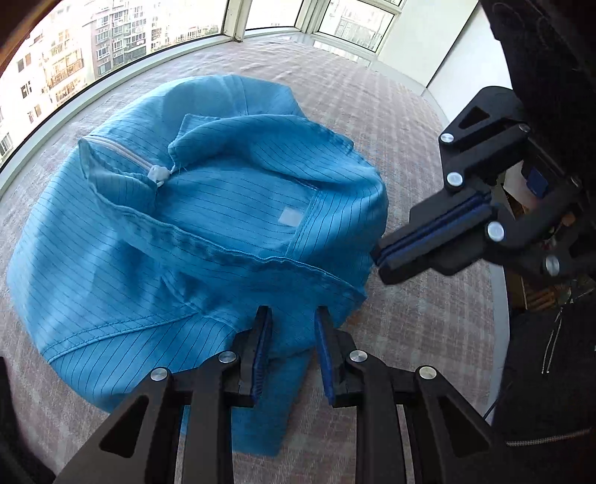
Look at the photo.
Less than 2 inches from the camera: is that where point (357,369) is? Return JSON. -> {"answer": false}
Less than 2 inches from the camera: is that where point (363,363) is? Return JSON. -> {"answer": false}
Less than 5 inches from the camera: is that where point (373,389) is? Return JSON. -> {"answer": true}
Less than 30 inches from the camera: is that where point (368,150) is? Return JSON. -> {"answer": true}
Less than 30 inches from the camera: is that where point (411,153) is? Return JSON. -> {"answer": true}
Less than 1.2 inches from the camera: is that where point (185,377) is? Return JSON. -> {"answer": false}
